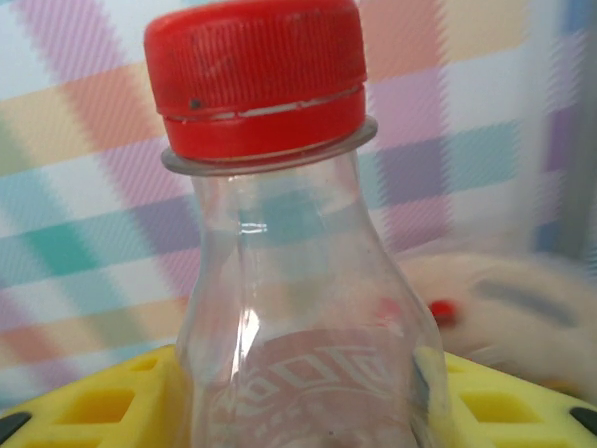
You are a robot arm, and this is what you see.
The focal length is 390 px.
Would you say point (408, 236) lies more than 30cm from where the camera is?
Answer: Yes
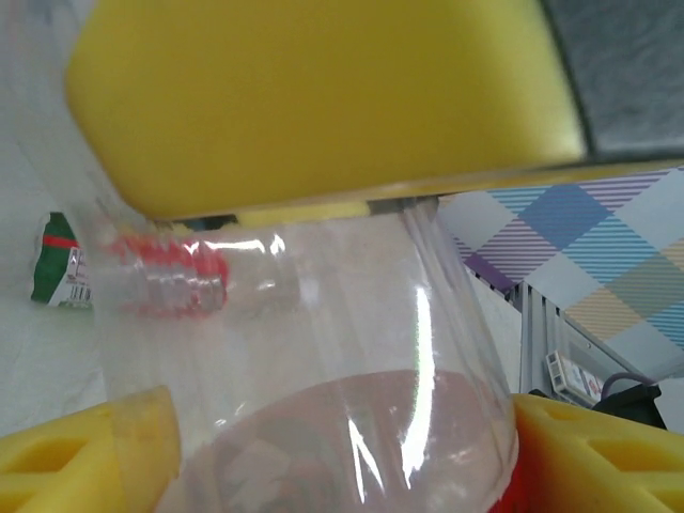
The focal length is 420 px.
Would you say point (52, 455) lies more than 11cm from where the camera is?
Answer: No
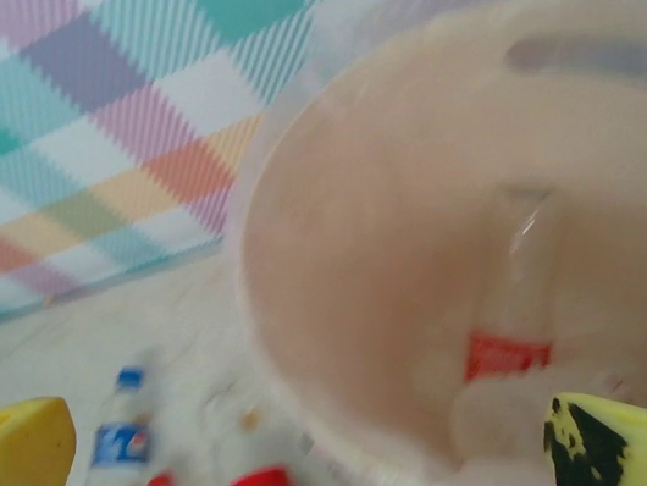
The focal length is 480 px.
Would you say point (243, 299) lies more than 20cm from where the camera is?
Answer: Yes
